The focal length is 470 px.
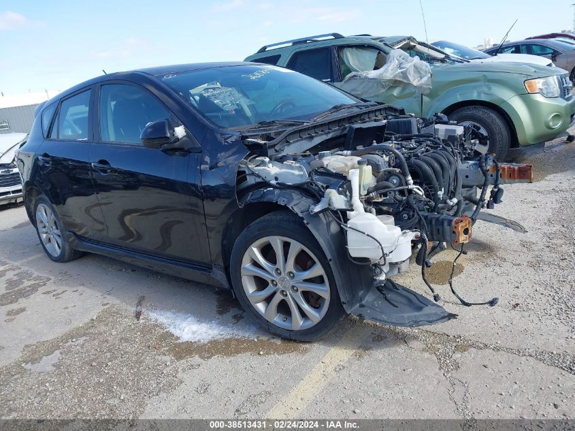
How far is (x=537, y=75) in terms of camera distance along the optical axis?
5.98 m

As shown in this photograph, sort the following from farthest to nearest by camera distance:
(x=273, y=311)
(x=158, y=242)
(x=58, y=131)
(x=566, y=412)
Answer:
(x=58, y=131) > (x=158, y=242) > (x=273, y=311) > (x=566, y=412)

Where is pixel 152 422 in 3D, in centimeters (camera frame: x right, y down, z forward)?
(-73, 112, 255)

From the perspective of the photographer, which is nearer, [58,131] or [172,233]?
[172,233]

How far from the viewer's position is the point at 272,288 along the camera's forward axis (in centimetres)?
311

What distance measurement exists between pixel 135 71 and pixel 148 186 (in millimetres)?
1087

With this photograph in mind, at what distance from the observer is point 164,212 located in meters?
3.59

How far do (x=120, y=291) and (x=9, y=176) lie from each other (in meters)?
6.06

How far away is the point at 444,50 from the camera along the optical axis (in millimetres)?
7855

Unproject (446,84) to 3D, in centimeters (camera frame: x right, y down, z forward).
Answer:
(215, -178, 637)

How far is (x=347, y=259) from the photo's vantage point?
9.25 feet

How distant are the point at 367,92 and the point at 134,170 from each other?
420cm

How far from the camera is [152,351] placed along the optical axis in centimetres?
324

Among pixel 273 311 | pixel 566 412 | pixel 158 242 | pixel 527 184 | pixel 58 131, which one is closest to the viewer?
pixel 566 412

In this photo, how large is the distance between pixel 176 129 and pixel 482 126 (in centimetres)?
436

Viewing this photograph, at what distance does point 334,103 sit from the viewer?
4094mm

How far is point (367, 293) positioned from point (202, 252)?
127 centimetres

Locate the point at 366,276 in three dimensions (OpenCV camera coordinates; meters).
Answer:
(0.49, 0.38, 2.92)

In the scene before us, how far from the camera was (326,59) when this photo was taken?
7.40m

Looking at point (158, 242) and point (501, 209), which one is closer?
point (158, 242)

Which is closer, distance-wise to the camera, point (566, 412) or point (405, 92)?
point (566, 412)

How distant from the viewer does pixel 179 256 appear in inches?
145

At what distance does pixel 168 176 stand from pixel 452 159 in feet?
6.67
